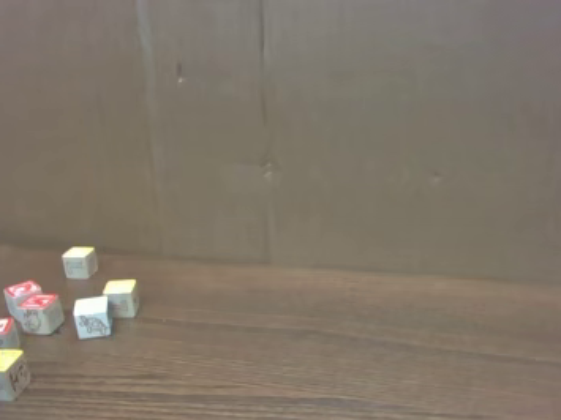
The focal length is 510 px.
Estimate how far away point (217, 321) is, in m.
0.523
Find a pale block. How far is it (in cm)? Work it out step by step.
Position in the image: (0, 373)
Edge pixels: (1, 349), (1, 400)
Size in the image = 400 - 349 = 51 px
Actual size ≈ 4.1 cm
Distance from the camera = focal length * actual size / size in the image = 510 * 4.1 / 51 = 41.0 cm
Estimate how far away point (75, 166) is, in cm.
67.3
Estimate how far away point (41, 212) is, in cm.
72.0
